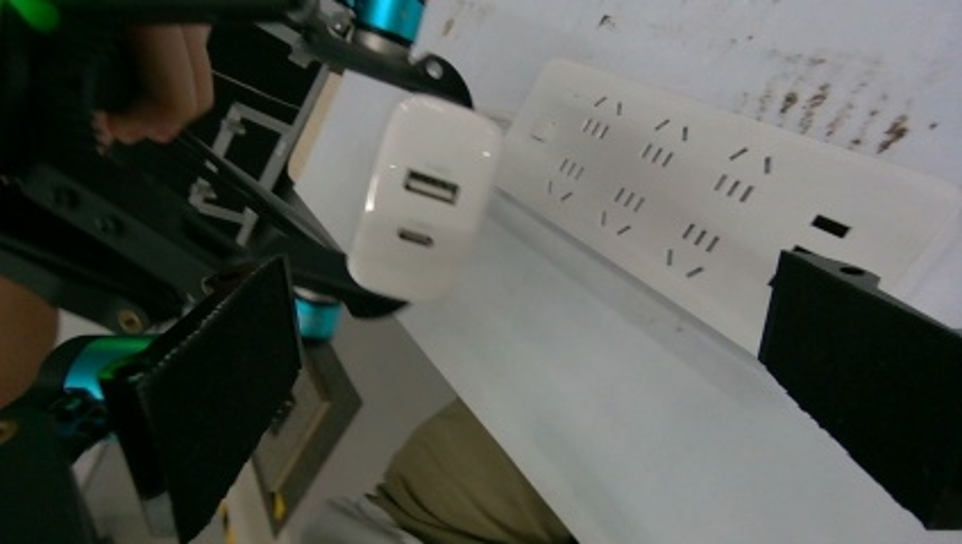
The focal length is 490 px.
For a person standing where the camera is and facing the same way, which hand, right or left, is farther from the power strip?
Options: right | left
left
Counting pixel columns from the left edge, does the power strip come after the middle column?
Options: no | yes
yes
Suppose the white charger were placed in the power strip's spot. Would it appear larger in the camera image than it does now?
Options: no | yes
no
If the power strip and the white charger were lined up directly in front of the lens without changing how far each is from it, which would be at least partly hidden, the white charger or the power strip?
Options: the white charger | the power strip
the power strip
